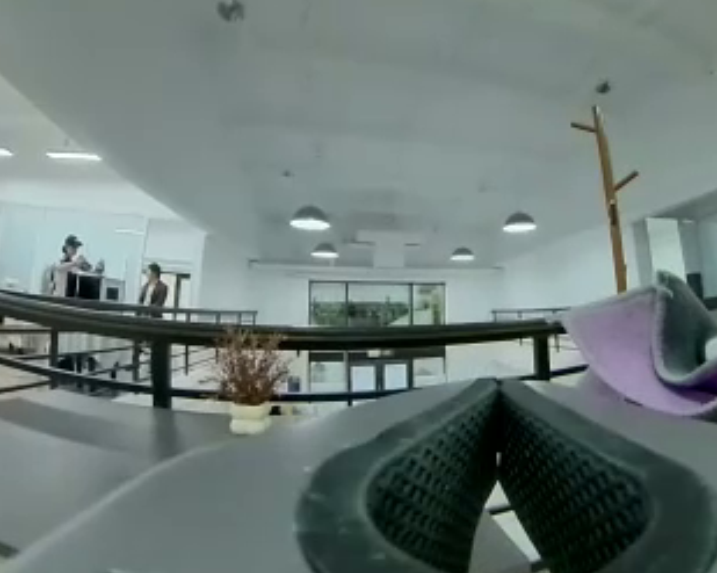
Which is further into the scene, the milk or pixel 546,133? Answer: can't see any milk
Find the cloth and give the pixel. Answer: 662,342
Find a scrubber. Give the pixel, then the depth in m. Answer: scrubber not found
